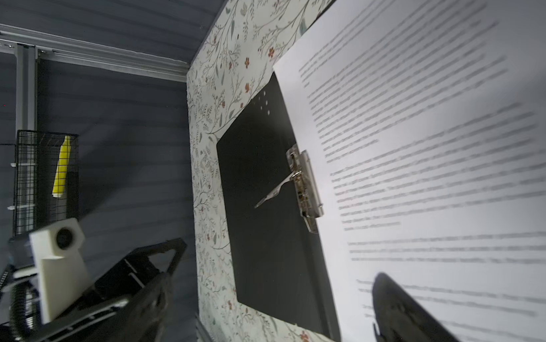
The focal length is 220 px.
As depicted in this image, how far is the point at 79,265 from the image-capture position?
0.836 feet

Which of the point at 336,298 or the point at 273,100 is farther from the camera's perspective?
the point at 273,100

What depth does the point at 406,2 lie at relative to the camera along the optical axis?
16.5cm

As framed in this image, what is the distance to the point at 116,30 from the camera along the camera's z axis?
54.9cm

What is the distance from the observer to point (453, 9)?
0.468 feet

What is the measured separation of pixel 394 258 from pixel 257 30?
0.34m

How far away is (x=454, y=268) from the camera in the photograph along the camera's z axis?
0.15 m

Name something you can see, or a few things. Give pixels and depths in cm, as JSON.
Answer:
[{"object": "metal clip", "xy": [305, 188], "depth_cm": 26.6}]

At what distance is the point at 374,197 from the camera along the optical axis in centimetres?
19.9

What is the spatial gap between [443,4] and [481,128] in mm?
83

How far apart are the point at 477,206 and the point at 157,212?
2.399 feet

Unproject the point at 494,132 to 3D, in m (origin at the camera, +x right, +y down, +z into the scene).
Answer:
(0.133, -0.022, 0.132)

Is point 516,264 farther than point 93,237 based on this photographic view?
No

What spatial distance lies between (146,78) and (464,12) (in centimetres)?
78.1

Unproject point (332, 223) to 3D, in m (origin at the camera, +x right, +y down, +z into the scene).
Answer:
(0.062, 0.051, 0.237)

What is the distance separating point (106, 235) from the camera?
0.62 metres

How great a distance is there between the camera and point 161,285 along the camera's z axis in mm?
87

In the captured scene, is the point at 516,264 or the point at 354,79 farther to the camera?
the point at 354,79
